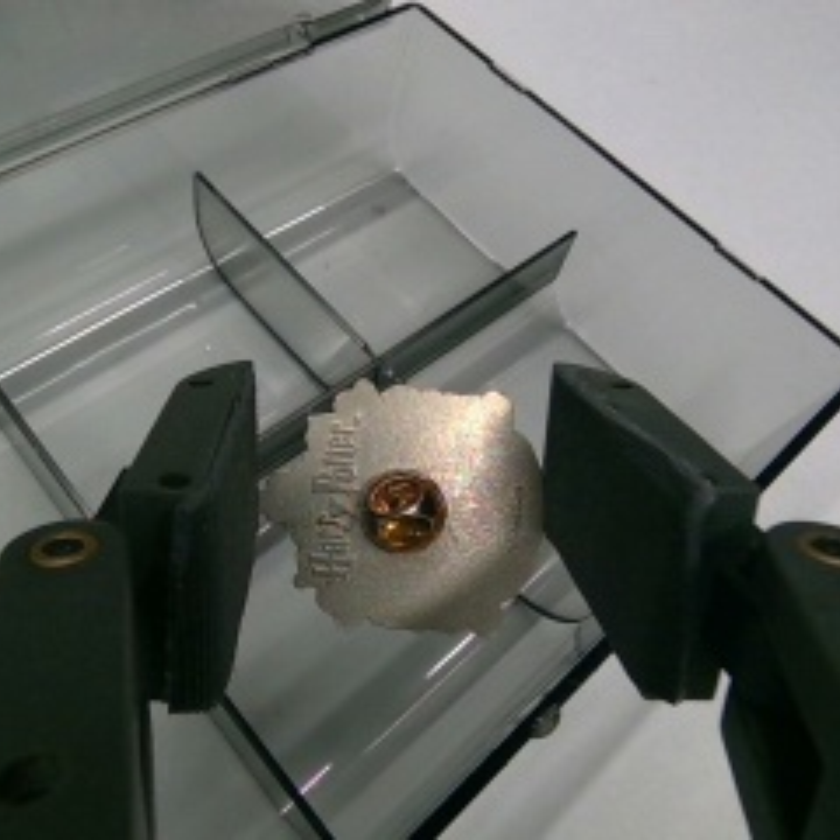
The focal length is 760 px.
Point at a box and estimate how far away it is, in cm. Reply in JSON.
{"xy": [131, 313], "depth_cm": 17.1}
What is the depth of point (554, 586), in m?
0.152
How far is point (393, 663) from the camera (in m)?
0.141
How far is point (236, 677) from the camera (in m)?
0.136
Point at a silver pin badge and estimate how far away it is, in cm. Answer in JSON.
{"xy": [414, 505], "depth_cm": 10.2}
